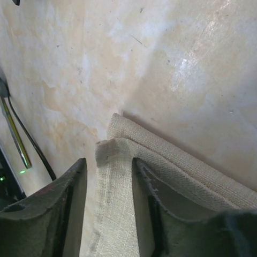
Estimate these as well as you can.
At what distance from the camera does point (240, 171) appear, in cm?
Answer:
The range from the camera to point (240, 171) is 11.1 cm.
Distance between point (66, 44) and point (162, 99) please
In cm, please.
Answer:
In the real scene, point (66, 44) and point (162, 99) are separated by 10.7 cm, point to point.
Am I right that point (203, 204) is closer to the camera than point (66, 44), or not? Return a boolean.
Answer:
True
Depth of point (120, 30) minus depth of point (200, 54), in cm?
Answer:
Taking point (200, 54) as the reference, point (120, 30) is farther away by 3.3 cm.
